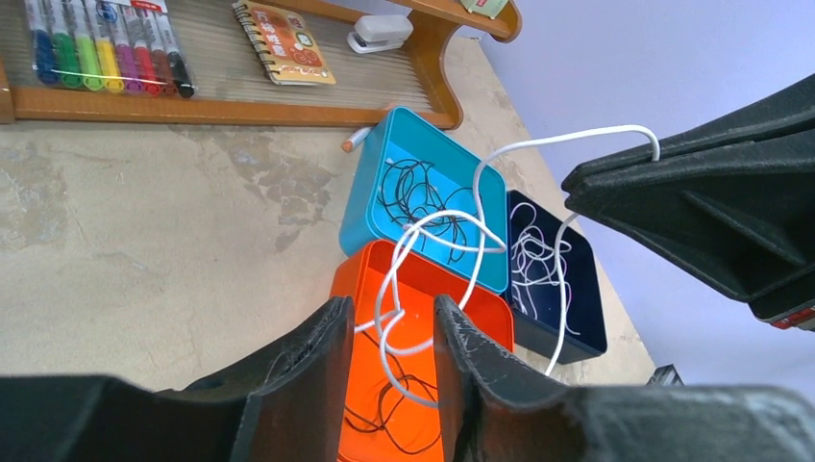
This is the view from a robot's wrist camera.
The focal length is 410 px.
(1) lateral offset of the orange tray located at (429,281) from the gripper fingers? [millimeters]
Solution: 24 millimeters right
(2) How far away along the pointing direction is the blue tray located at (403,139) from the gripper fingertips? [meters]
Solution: 0.360 meters
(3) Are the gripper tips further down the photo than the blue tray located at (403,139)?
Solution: yes
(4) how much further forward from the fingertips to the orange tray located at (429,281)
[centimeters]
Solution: 17.4 centimeters
